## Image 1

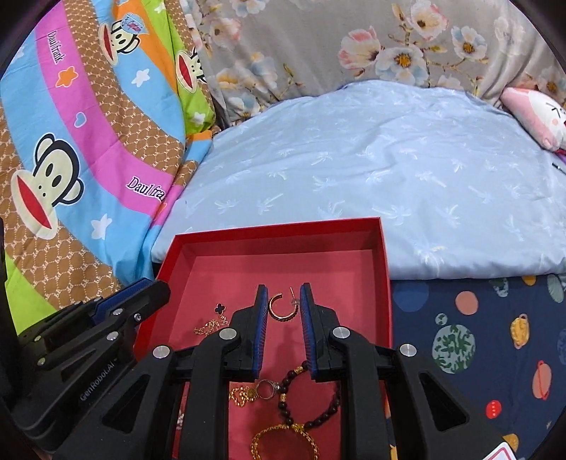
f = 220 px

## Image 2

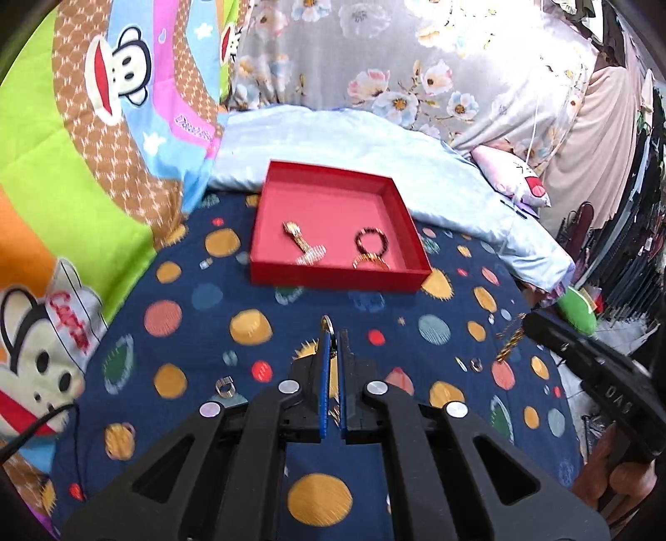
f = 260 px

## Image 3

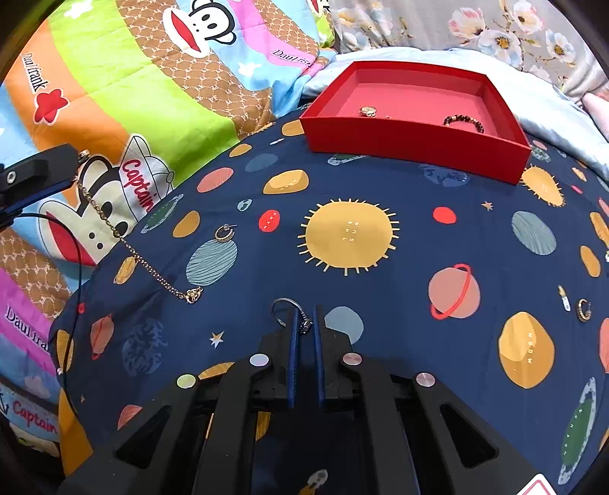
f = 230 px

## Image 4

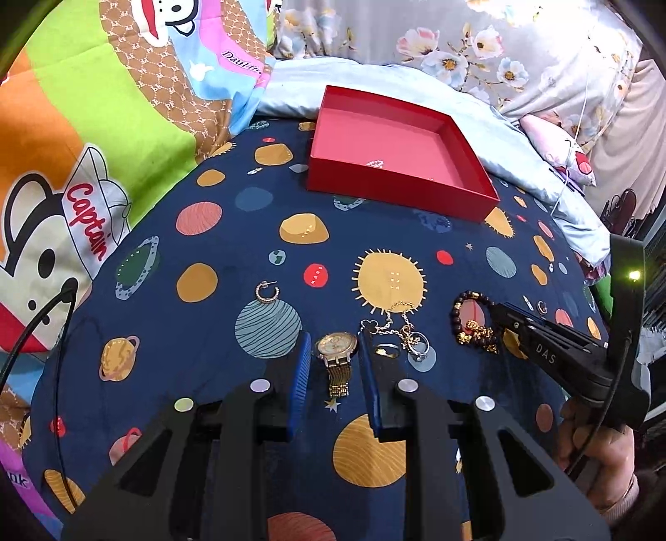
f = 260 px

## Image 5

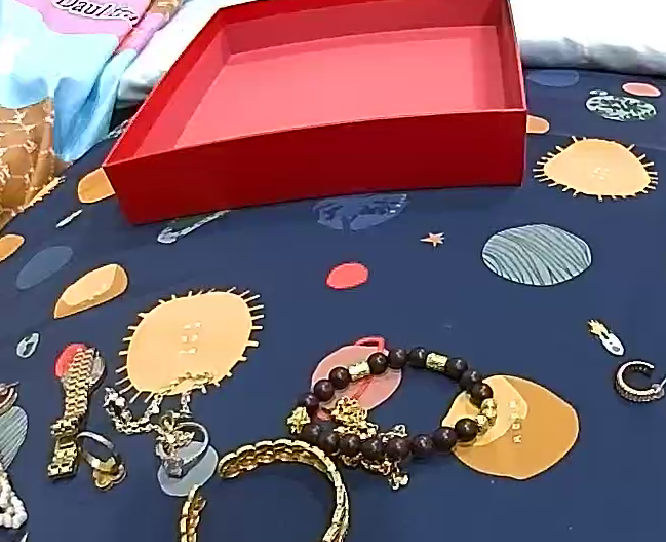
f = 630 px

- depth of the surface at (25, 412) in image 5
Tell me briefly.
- About 27.1 centimeters.
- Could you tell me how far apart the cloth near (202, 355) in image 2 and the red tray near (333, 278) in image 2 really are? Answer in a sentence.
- It's about 17.8 centimeters.
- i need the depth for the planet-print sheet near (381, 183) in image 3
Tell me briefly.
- About 19.1 centimeters from the camera.
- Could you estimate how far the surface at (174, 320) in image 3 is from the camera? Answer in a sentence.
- It's roughly 15.0 centimeters from the lens.
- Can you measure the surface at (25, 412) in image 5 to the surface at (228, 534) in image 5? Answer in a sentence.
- I'd say 13.7 centimeters.
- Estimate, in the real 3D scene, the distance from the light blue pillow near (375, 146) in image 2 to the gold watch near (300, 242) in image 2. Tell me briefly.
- Around 64.8 centimeters, point to point.
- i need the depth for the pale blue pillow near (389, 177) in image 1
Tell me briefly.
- 29.8 centimeters, roughly.
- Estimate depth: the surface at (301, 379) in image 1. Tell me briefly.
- About 16.1 centimeters.
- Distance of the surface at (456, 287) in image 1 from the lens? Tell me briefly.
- About 18.3 centimeters.
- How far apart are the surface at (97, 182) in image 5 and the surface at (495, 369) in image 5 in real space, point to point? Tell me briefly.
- Approximately 36.0 centimeters.
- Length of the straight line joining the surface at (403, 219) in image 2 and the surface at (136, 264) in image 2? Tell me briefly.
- 42.3 centimeters or so.
